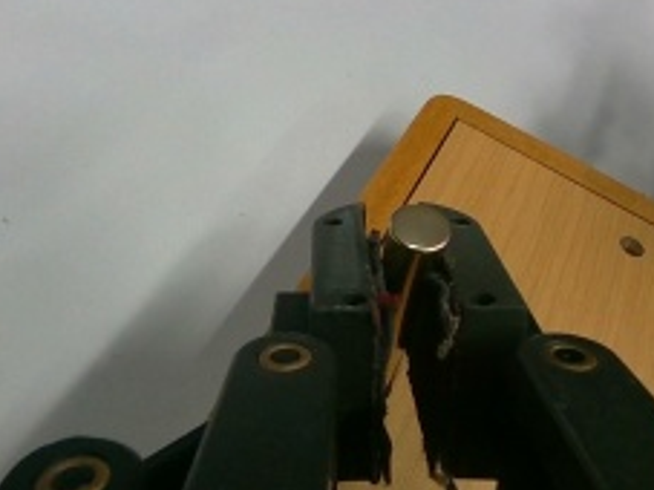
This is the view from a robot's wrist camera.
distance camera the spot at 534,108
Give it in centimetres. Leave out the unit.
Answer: 21.0
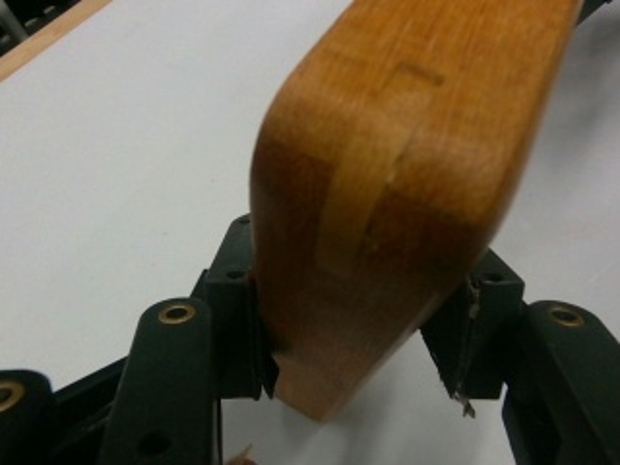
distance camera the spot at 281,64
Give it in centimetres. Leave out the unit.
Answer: 26.0
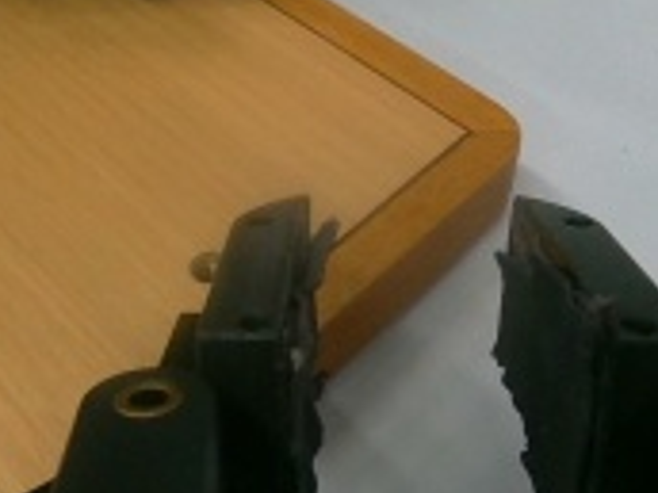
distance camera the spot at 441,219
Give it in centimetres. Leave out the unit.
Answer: 13.7
